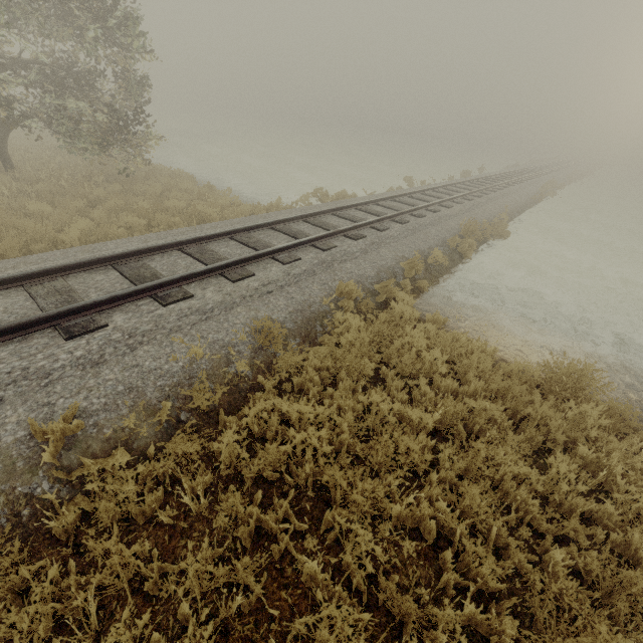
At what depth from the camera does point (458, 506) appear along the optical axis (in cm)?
369

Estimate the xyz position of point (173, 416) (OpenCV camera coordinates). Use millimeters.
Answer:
(-1910, 1224, 4145)

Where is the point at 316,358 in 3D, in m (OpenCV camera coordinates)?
(-0.08, 0.61, 5.38)

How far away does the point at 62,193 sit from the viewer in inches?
422

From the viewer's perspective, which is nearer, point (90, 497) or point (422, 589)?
point (422, 589)

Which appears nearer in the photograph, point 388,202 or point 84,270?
point 84,270

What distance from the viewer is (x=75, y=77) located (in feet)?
35.9

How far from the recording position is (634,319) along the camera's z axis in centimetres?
899

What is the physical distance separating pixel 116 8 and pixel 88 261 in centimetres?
948

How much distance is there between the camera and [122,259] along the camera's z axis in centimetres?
645

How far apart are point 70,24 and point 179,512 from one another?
15067 mm

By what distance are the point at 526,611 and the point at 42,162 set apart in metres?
19.2

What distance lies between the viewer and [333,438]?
14.0 feet

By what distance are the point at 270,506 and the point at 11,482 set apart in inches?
100

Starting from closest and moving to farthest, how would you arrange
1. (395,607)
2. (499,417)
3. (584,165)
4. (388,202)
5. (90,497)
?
(395,607), (90,497), (499,417), (388,202), (584,165)

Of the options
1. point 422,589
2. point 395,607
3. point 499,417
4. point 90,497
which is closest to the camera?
point 395,607

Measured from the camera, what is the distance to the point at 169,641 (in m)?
2.66

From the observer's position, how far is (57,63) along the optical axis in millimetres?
11195

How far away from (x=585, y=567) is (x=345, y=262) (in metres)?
6.64

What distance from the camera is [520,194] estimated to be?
20.0 metres

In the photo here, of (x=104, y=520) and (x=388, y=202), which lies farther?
(x=388, y=202)
